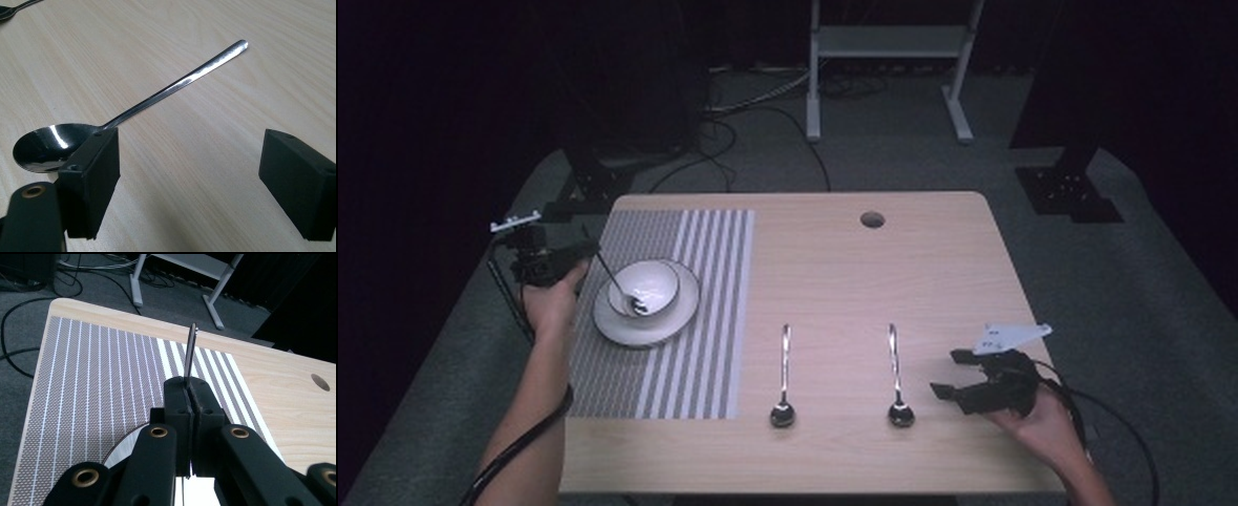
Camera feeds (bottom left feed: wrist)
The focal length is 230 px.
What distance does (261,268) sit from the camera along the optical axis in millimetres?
2394

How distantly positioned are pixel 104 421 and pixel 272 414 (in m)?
0.264

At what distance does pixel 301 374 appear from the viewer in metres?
0.497

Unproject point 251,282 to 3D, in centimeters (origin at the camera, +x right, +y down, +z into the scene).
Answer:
(91.5, -107.8, 250.8)

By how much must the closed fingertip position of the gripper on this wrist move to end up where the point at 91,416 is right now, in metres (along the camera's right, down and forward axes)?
(-0.086, 0.030, 0.119)

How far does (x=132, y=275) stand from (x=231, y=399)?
183.9 centimetres

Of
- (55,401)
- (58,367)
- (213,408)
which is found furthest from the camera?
(58,367)

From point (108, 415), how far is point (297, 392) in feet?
1.219

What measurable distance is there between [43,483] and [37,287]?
1.470 metres

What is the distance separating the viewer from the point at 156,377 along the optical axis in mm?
308

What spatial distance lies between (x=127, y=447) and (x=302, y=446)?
0.920ft

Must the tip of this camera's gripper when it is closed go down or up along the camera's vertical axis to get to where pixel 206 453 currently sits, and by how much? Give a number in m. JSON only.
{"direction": "down", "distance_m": 0.018}

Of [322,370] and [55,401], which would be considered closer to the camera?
[55,401]

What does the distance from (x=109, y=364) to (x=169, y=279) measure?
2177 millimetres

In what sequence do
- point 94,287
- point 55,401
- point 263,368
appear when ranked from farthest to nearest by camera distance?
1. point 94,287
2. point 263,368
3. point 55,401

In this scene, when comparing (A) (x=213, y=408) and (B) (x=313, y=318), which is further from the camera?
(B) (x=313, y=318)

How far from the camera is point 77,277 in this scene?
1604 mm

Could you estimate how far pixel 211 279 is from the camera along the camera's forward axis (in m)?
2.414

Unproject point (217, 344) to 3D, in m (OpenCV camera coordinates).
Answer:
(0.091, -0.066, 0.429)

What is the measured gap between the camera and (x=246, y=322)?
2.327m

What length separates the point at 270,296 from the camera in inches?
106.09

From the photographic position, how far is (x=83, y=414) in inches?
9.06

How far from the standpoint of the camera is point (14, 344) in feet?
3.347

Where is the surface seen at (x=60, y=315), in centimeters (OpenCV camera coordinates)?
(-14.7, -8.8, 30.8)

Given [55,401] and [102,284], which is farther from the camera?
[102,284]

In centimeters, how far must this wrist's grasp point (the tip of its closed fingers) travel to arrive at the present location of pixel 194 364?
25.1

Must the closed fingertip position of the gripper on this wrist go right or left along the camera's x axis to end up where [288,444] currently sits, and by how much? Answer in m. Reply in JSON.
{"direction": "right", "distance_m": 0.166}
